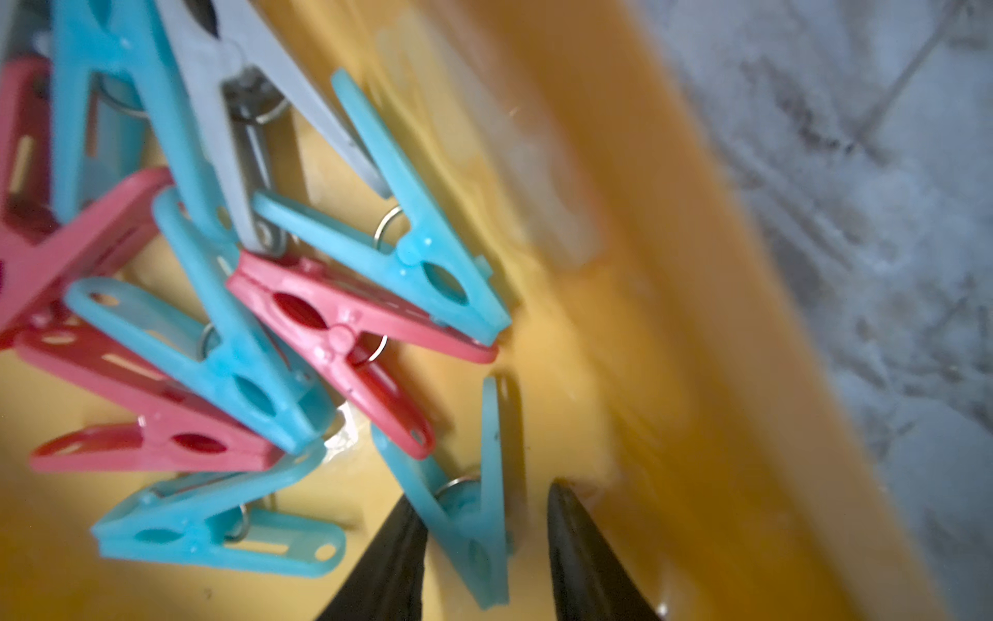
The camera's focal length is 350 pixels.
Would the red clothespin at pixel (318, 307) come within reach after the fingertips travel 10 cm straight toward it? Answer in JSON.

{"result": true}

Where is the teal clothespin at pixel (456, 505) vertically in the frame compared to the red clothespin at pixel (318, 307), up or down? Answer in JSON.

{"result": "down"}

